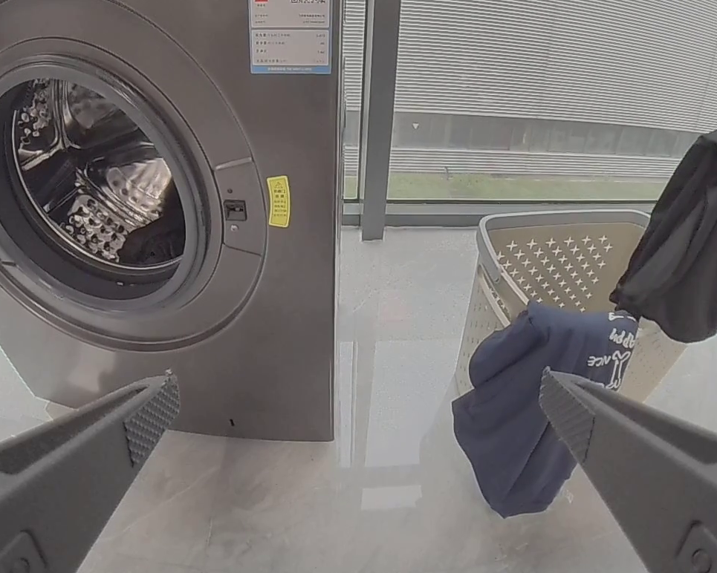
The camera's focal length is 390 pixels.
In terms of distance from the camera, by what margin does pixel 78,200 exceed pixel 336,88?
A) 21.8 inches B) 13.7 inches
B
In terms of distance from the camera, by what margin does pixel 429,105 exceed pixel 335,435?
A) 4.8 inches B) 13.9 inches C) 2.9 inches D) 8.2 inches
B
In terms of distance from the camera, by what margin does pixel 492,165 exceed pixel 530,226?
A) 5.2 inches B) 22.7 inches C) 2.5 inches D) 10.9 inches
B
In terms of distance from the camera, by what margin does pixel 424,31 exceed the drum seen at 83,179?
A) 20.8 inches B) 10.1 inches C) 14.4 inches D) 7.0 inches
B
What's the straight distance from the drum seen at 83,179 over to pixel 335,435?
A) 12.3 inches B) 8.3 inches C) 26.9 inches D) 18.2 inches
C
